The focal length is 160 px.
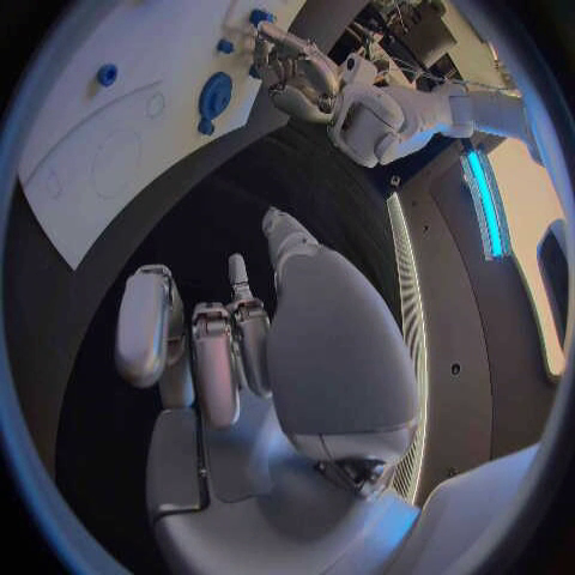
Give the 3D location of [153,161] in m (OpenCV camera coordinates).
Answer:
(-0.169, -0.132, 0.144)

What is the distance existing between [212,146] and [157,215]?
0.16m

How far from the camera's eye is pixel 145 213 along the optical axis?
0.619 feet

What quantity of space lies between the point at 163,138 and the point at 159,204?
0.11 m

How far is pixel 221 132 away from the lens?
9.64 inches

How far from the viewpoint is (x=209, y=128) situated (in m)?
0.18

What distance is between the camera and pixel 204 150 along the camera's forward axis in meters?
0.25

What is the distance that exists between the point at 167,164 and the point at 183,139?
3.9cm

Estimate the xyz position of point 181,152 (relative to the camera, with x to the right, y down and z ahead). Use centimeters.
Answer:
(-15.7, -16.6, 18.4)

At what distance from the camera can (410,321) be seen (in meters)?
1.06

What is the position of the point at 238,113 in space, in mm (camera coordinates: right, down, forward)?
(-92, -289, 250)

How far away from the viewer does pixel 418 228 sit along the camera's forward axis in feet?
4.80

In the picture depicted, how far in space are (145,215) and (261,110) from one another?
1.180ft

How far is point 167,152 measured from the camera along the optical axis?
0.516 ft

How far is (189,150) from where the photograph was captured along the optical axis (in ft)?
0.65

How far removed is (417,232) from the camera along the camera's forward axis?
145.2cm

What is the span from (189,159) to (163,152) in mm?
83
